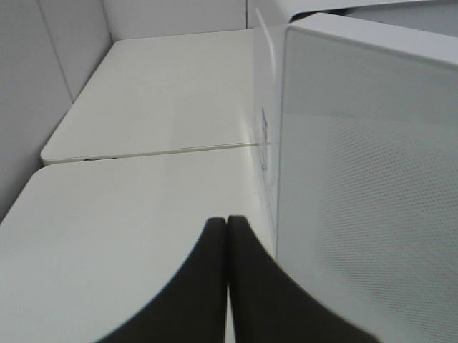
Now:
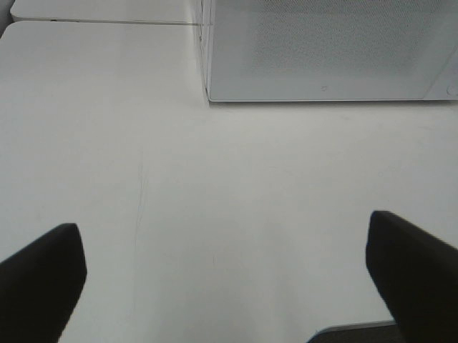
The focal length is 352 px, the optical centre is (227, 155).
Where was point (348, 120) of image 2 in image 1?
out of view
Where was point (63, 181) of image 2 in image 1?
out of view
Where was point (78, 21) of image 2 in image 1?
[115, 157]
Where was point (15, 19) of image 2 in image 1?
[45, 163]
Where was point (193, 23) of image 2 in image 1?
[251, 144]
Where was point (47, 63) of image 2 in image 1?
[71, 221]
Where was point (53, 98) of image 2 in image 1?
[69, 281]
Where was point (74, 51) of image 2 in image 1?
[106, 200]
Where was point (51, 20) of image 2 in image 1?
[84, 160]
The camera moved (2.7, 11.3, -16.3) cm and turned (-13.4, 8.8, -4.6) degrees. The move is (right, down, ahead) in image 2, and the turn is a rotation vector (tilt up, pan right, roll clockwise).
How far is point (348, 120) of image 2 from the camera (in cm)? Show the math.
Same point in image 1: out of view, so can't triangulate
Depth by eye: about 54.4 cm
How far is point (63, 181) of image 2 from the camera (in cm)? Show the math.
Same point in image 1: out of view, so can't triangulate
Depth by eye: about 43.0 cm
